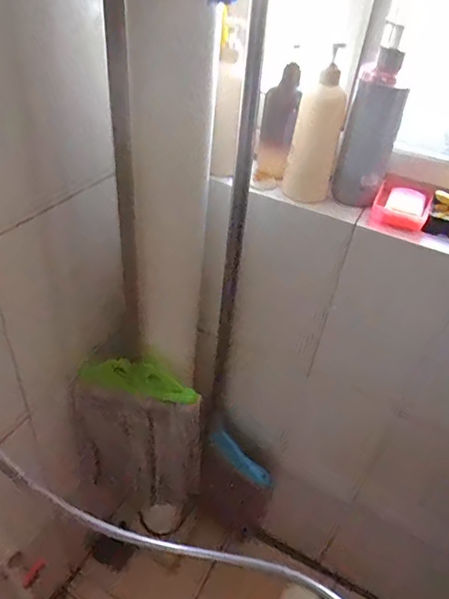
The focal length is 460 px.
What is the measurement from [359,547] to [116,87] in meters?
1.050

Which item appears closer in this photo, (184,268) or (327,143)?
(327,143)

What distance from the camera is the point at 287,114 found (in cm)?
69.3

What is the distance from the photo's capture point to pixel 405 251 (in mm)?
661

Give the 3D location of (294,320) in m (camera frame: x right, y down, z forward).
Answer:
(0.125, 0.038, 0.833)

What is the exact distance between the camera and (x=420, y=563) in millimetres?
976

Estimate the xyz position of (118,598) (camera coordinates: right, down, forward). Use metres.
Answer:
(-0.241, 0.681, 1.057)

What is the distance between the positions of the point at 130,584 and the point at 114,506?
0.572 feet

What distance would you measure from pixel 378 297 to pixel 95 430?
545mm

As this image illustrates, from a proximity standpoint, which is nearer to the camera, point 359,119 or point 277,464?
point 359,119

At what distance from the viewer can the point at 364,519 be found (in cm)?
100.5

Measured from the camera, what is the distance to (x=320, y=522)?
107.6cm

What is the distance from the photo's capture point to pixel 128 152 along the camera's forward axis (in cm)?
56.5

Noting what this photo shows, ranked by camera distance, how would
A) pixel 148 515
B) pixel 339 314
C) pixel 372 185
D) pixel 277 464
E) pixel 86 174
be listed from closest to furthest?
pixel 86 174 → pixel 372 185 → pixel 339 314 → pixel 277 464 → pixel 148 515

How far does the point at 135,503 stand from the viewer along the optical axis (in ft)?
3.795

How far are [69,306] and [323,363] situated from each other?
451mm

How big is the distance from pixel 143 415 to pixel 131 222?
1.190ft

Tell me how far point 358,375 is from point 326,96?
1.541 feet

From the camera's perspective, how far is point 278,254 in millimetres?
784

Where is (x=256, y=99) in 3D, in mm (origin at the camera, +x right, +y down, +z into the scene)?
(39, -245, 569)

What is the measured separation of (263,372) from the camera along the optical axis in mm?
901

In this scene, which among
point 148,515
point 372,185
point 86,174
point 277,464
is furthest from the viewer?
point 148,515

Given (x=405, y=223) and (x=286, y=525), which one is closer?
(x=405, y=223)
